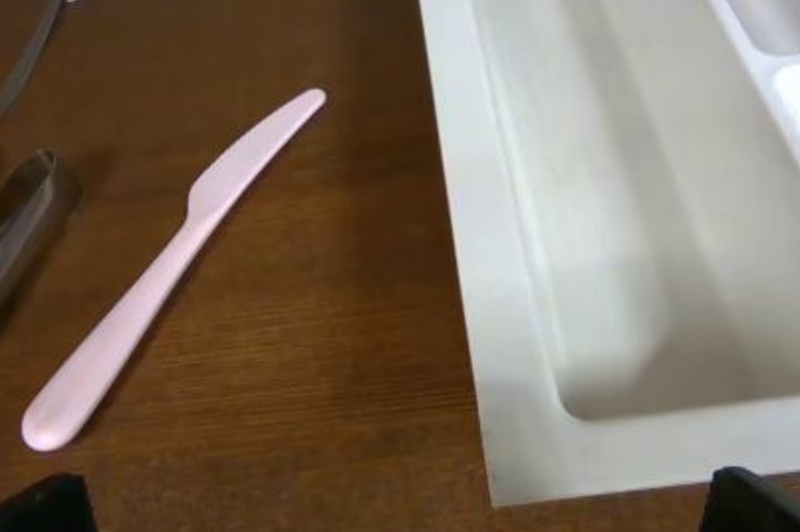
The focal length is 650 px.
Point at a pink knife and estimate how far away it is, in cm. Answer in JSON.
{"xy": [72, 394], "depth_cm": 21.8}
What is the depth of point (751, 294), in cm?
19.5
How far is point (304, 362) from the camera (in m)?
0.216
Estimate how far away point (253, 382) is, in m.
0.215
